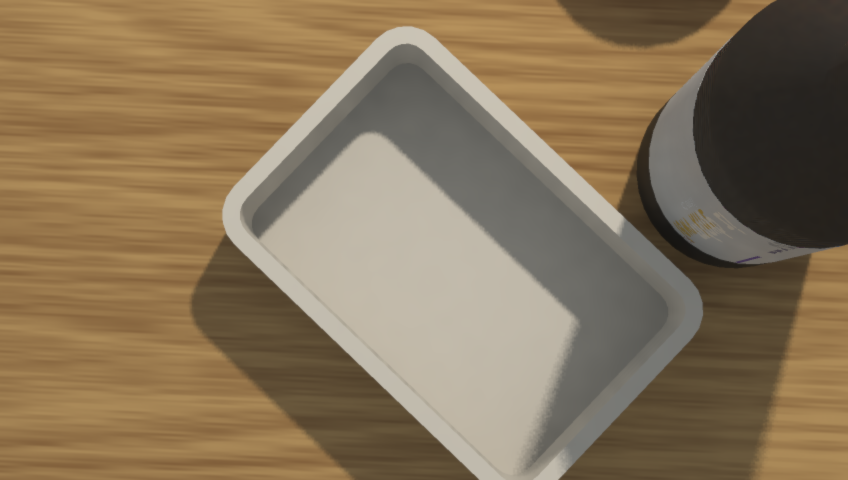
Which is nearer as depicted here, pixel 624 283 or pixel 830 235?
pixel 830 235

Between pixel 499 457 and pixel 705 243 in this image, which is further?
pixel 499 457

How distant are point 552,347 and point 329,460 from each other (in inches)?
3.85

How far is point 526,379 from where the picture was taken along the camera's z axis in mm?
708

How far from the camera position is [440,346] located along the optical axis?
27.91 inches

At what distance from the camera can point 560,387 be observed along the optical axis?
70.8 centimetres

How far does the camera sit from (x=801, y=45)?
49.7cm

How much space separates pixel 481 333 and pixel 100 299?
15.0 centimetres

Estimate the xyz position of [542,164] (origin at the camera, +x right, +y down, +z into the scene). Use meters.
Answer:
(0.044, -0.028, 0.668)

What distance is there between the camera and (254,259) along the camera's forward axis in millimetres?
664

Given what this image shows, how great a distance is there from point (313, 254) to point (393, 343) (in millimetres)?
47

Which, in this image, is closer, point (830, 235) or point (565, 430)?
point (830, 235)

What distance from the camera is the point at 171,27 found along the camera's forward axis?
2.359 feet

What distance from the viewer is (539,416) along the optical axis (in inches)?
27.85

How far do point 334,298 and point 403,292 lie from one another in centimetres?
2.7

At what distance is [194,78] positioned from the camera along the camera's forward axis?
28.26 inches

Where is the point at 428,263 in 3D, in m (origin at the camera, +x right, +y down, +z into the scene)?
(0.002, 0.009, 0.711)
